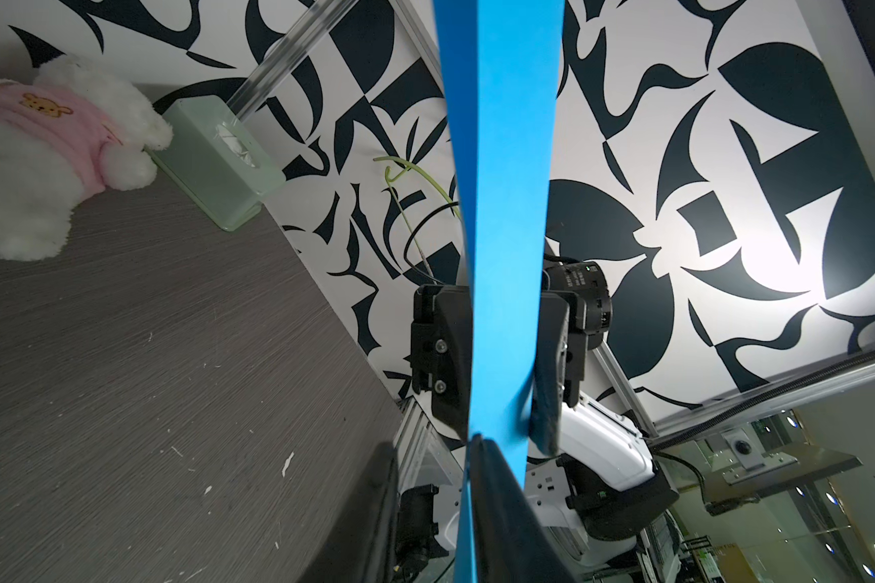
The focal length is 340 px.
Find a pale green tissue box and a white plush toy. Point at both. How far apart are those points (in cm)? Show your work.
Pale green tissue box: at (214, 158), depth ~ 56.1 cm
White plush toy: at (35, 145), depth ~ 34.3 cm
Offset in the image plane ~ 7.0 cm
Depth offset = 56.1 - 34.3 = 21.8 cm
Straight-line distance = sqrt(offset in the image plane**2 + depth offset**2) = sqrt(7.0**2 + 21.8**2) = 22.9 cm
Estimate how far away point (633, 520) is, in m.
0.37
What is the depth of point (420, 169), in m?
0.70
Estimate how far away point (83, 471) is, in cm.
33.3
